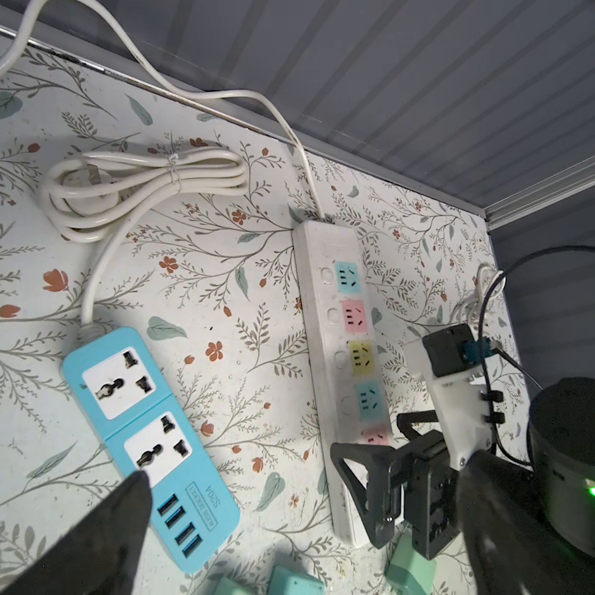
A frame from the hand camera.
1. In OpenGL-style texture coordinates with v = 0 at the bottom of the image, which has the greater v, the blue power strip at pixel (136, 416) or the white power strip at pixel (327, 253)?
The white power strip.
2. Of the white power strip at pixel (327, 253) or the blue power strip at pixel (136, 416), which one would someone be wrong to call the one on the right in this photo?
The blue power strip.
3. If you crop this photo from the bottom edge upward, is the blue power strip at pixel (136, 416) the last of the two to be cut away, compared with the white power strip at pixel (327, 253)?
No.
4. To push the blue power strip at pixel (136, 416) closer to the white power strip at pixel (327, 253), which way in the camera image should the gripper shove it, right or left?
Right.
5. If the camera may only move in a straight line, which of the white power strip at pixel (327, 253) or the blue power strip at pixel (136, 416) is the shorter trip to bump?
The blue power strip.
